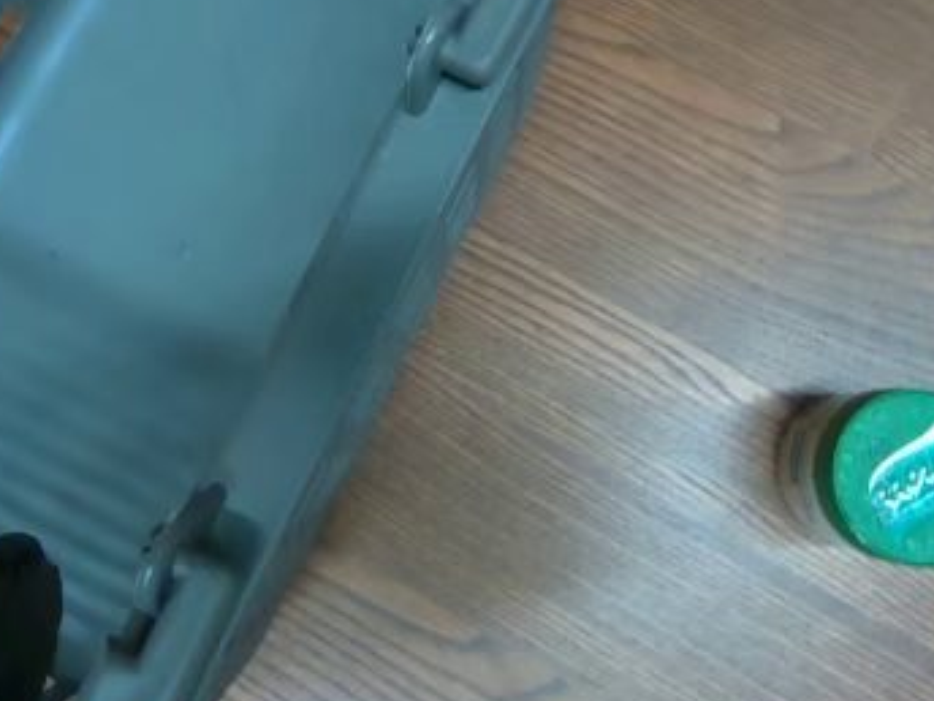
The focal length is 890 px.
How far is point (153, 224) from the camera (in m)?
0.426
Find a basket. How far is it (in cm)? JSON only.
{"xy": [104, 36], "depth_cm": 44.3}
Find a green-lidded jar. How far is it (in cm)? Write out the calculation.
Position in the image: (889, 452)
Edges: (893, 392), (893, 561)
Apparent size = 561 - 392 = 169 px
Real size ≈ 6.1 cm
Depth = focal length · real size / apparent size = 890 · 6.1 / 169 = 32.1 cm
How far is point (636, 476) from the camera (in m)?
0.410
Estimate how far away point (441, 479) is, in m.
0.412
